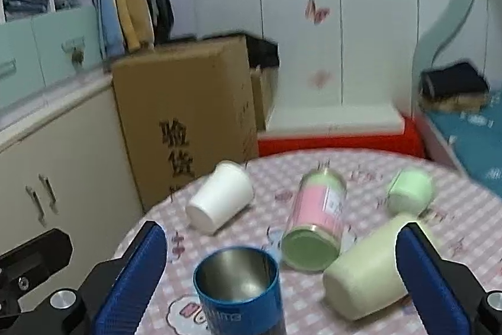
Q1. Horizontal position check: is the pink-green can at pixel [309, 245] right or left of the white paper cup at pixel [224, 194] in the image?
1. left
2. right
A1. 2

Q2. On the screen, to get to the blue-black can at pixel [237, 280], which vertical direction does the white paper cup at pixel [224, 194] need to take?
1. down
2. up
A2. 1

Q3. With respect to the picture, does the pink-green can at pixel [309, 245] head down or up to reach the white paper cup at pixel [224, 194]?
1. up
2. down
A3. 1

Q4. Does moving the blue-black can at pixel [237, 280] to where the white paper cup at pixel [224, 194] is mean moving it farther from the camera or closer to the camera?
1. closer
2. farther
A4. 2

